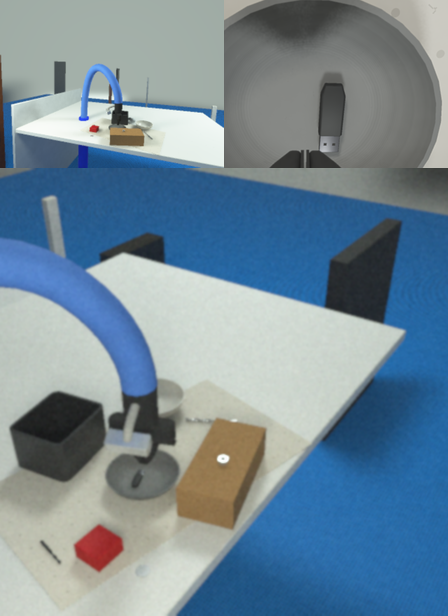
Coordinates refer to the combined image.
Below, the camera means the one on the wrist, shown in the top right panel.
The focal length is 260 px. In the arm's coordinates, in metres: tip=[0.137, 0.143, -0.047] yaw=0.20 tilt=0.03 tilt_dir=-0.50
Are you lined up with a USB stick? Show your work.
USB stick: at (331, 116)
Where the gripper would land: (303, 112)
Offset right in the image ≈ 0.016 m
Offset up in the image ≈ 0.001 m
Image right, in the arm's axes = (cos(yaw), sin(yaw)) = (cos(0.20), sin(0.20)) = (0.980, 0.199)
Image up, in the arm's axes = (-sin(yaw), cos(yaw)) = (-0.199, 0.980)
Move = offset right · image right + offset up · image up = 0.016 · (0.980, 0.199) + 0.001 · (-0.199, 0.980) = (0.015, 0.004) m
Goal = tip + move = (0.137, 0.143) + (0.015, 0.004) = (0.152, 0.147) m
Distance to move = √(0.015² + 0.004²) = 0.016 m
Lined up (within 0.02 m)? 0.016 < 0.02, so yes
